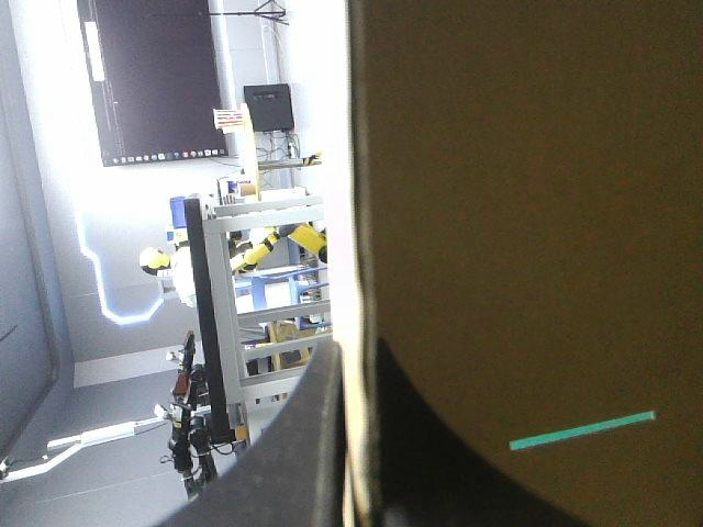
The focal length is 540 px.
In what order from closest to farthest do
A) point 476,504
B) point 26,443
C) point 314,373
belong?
1. point 476,504
2. point 314,373
3. point 26,443

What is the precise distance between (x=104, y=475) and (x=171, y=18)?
415.4cm

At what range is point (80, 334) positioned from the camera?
18.746 ft

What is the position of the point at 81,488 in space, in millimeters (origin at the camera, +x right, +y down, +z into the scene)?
(-1911, 1814, 3952)

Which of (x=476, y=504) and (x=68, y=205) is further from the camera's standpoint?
(x=68, y=205)

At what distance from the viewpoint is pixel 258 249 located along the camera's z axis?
3.631m

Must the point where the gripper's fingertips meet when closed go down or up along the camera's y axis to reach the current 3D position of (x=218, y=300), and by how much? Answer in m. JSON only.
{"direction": "down", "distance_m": 0.182}

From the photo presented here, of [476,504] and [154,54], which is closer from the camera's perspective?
[476,504]

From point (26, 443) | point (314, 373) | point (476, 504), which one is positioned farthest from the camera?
point (26, 443)

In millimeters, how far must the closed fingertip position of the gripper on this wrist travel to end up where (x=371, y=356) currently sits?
17

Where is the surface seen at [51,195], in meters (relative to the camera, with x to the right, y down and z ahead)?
(-2.914, -0.399, 5.395)

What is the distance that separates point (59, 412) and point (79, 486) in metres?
1.317

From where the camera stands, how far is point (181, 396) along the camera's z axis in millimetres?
1891

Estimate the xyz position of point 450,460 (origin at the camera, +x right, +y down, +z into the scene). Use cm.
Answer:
(1.4, 2.9, 7.2)

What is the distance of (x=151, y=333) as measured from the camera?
589.7 centimetres

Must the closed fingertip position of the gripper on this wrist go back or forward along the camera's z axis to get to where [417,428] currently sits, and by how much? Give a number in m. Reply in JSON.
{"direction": "back", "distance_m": 0.039}

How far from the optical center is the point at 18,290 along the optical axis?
4.864 meters

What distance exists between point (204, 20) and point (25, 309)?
3.223 metres

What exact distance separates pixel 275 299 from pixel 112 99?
8.261 ft

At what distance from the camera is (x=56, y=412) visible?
16.361 feet

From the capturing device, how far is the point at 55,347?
5317 mm

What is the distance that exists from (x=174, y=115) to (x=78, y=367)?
274.9 cm

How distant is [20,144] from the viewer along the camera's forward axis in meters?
5.134

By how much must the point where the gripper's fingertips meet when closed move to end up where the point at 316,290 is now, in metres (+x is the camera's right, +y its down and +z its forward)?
(-0.308, 0.508, 5.293)

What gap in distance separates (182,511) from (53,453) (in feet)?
7.951

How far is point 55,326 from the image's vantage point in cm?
534.8

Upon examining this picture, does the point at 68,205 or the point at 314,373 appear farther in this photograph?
the point at 68,205
